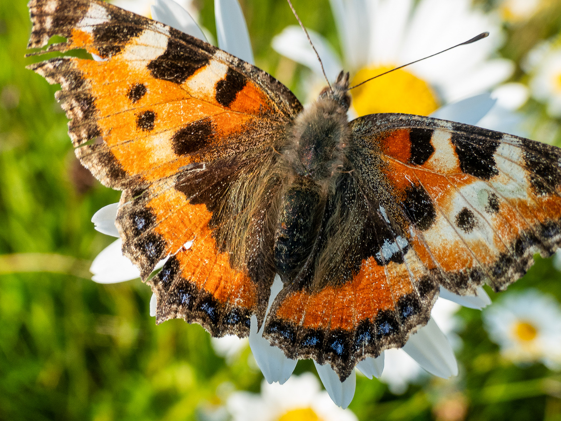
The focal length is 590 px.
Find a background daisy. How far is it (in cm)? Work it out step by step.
Position in the image: (402, 43)
Edges: (276, 36), (510, 62)
Apparent size = √((510 - 276)² + (62 - 36)²) = 235 px
Physical size ≈ 2.9 cm
Depth = focal length · physical size / apparent size = 590 · 2.9 / 235 = 7.3 cm
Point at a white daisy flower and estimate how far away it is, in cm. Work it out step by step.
Position in the image: (261, 350)
Edges: (151, 10), (368, 376)
Apparent size = √((368 - 151)² + (376 - 10)²) = 425 px
Physical size ≈ 3.6 cm
Depth = focal length · physical size / apparent size = 590 · 3.6 / 425 = 5.0 cm
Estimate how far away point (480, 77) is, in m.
0.07
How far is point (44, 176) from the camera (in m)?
0.08
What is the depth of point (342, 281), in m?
0.05
